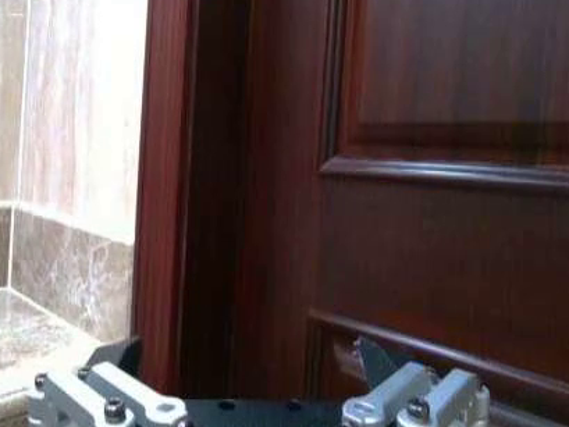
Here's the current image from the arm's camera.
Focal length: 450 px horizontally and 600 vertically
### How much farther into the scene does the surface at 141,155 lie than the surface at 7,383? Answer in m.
0.084m

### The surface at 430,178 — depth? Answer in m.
0.473m

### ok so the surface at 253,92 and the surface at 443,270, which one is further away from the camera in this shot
The surface at 253,92

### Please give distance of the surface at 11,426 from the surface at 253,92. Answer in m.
0.409m

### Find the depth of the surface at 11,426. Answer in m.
0.446m

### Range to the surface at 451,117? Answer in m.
0.465m

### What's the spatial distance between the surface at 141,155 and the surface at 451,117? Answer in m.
0.351m

